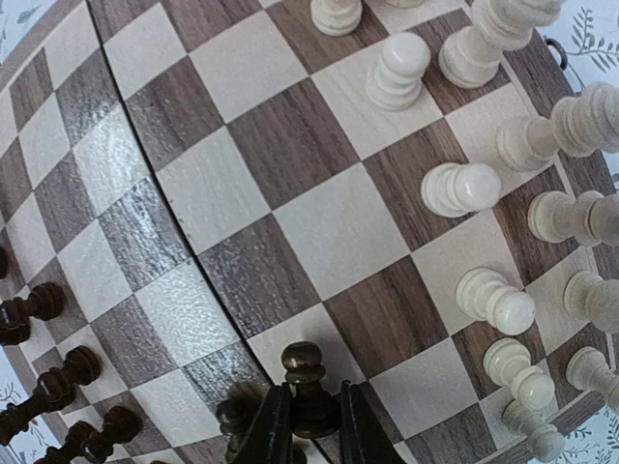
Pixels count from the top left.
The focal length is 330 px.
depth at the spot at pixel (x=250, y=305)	10 cm
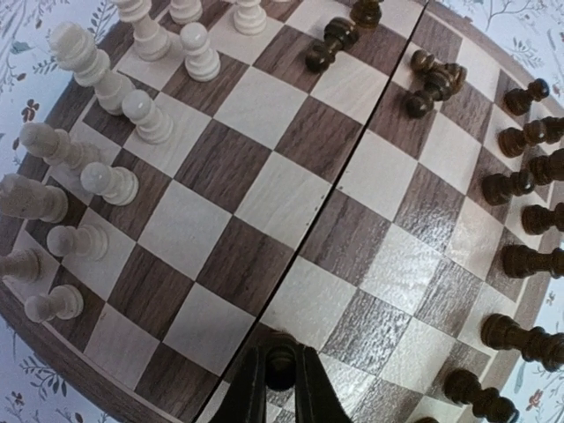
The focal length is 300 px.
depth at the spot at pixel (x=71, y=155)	10 cm
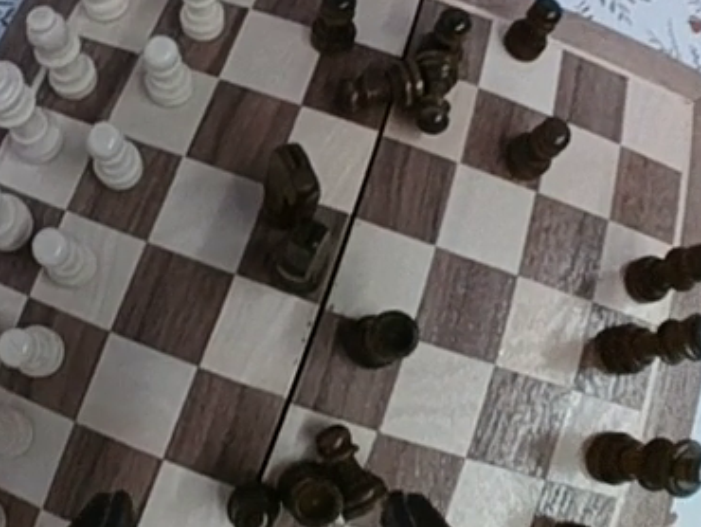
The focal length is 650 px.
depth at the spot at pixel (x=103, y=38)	21 cm
